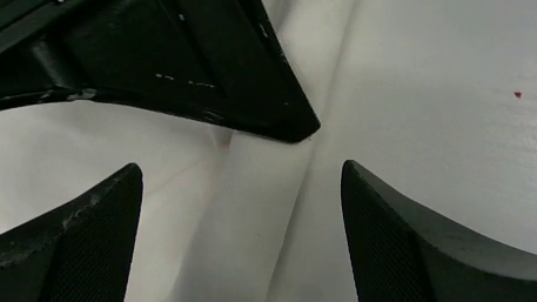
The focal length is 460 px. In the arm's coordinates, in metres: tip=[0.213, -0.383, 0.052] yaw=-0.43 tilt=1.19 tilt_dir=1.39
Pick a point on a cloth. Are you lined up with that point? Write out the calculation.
Cloth: pixel (221, 194)
Going straight down, the gripper lands at: (274, 179)
Gap right in the image ≈ -0.023 m
Gap up in the image ≈ -0.005 m
Image right, in the arm's axes = (cos(yaw), sin(yaw)) = (cos(-0.43), sin(-0.43)) = (0.909, -0.417)
Image up, in the arm's axes = (-sin(yaw), cos(yaw)) = (0.417, 0.909)
Move = gap right × image right + gap up × image up = -0.023 × (0.909, -0.417) + (-0.005) × (0.417, 0.909) = (-0.023, 0.005) m
Goal = tip + move = (0.213, -0.383) + (-0.023, 0.005) = (0.190, -0.378) m
Length of the move = √((-0.023)² + 0.005²) = 0.024 m
Lined up (within 0.02 m)? 0.024 ≥ 0.02, so no
